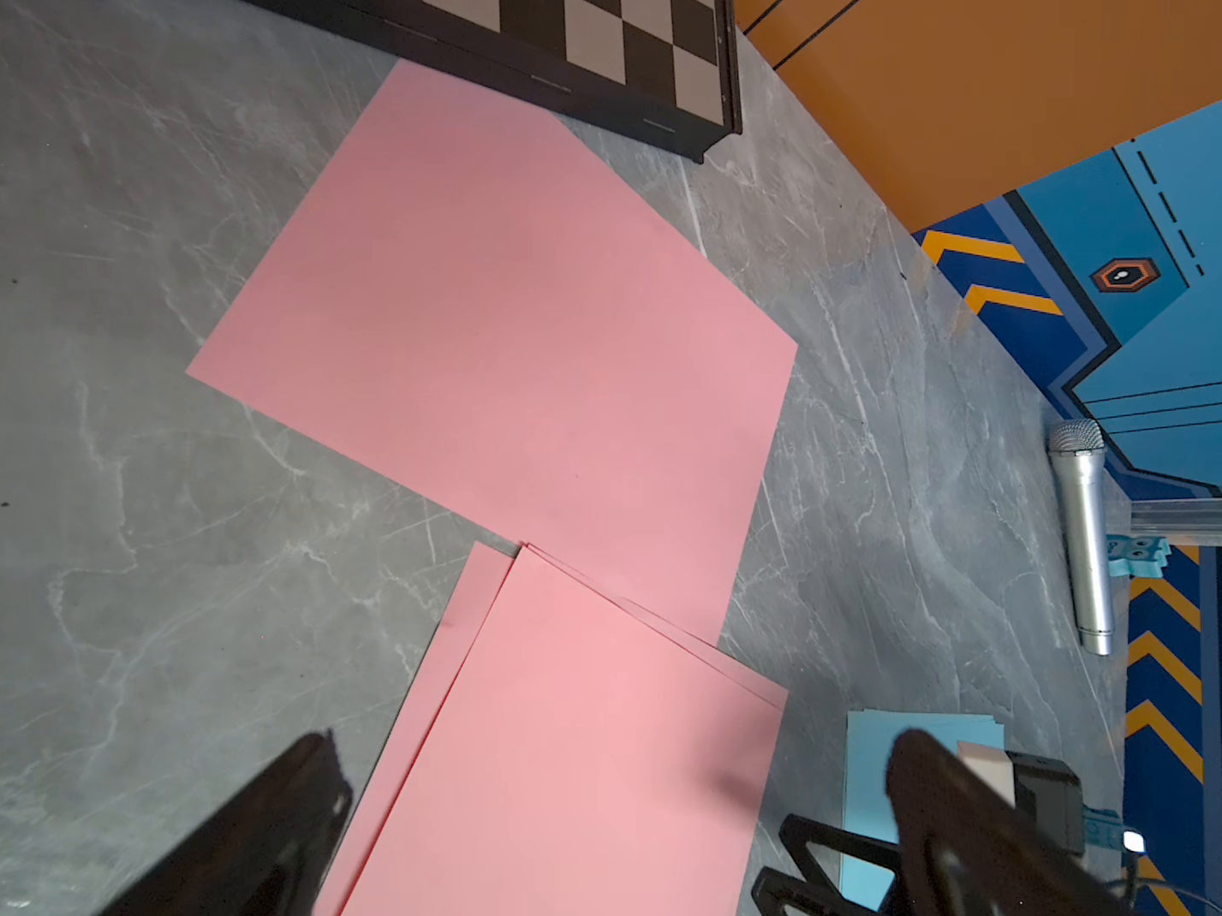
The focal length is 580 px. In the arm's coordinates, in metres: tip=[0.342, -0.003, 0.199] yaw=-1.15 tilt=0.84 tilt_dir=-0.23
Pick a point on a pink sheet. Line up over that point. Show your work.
Pink sheet: at (485, 565)
Going straight down, the gripper lands at: (377, 625)
Offset right in the picture ≈ 0.047 m
Offset up in the picture ≈ 0.023 m
Picture right, in the arm's axes = (cos(yaw), sin(yaw)) = (cos(-1.15), sin(-1.15)) = (0.408, -0.913)
Picture up, in the arm's axes = (-sin(yaw), cos(yaw)) = (0.913, 0.408)
Move = offset right × picture right + offset up × picture up = 0.047 × (0.408, -0.913) + 0.023 × (0.913, 0.408) = (0.040, -0.034) m
Goal = tip + move = (0.342, -0.003) + (0.040, -0.034) = (0.382, -0.037) m
Length of the move = √(0.040² + (-0.034)²) = 0.052 m
Lined up already (within 0.02 m)? 0.052 ≥ 0.02, so no
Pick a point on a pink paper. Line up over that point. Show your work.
Pink paper: at (479, 323)
Going straight down, the gripper lands at: (377, 625)
Offset right in the picture ≈ 0.040 m
Offset up in the picture ≈ 0.133 m
Picture right, in the arm's axes = (cos(yaw), sin(yaw)) = (cos(-1.15), sin(-1.15)) = (0.408, -0.913)
Picture up, in the arm's axes = (-sin(yaw), cos(yaw)) = (0.913, 0.408)
Move = offset right × picture right + offset up × picture up = 0.040 × (0.408, -0.913) + 0.133 × (0.913, 0.408) = (0.138, 0.018) m
Goal = tip + move = (0.342, -0.003) + (0.138, 0.018) = (0.480, 0.015) m
Length of the move = √(0.138² + 0.018²) = 0.139 m
Lined up already (within 0.02 m)? 0.139 ≥ 0.02, so no
